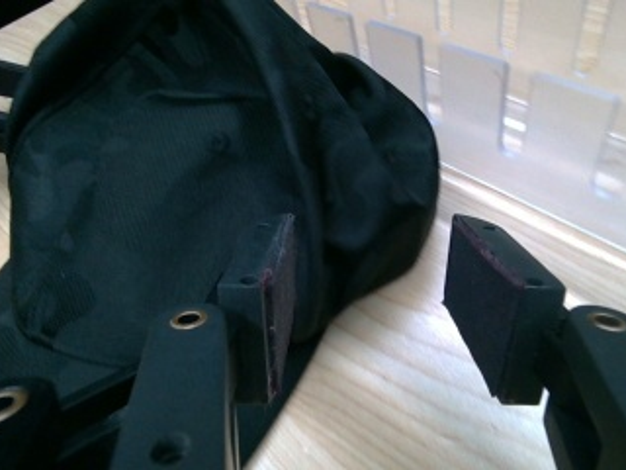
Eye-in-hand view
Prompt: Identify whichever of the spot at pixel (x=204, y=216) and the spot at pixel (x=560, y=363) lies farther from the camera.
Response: The spot at pixel (x=204, y=216).

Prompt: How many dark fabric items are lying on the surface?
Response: One

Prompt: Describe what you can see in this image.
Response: A dark, crumpled fabric item lies on a pale wood-grain surface. A translucent plastic piece with upright slats stands along the upper right. The dark jaws of a gripper reach in from the bottom of the view.

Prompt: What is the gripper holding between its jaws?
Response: Nothing; the jaws are open

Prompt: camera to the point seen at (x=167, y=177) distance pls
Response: Roughly 166 mm.

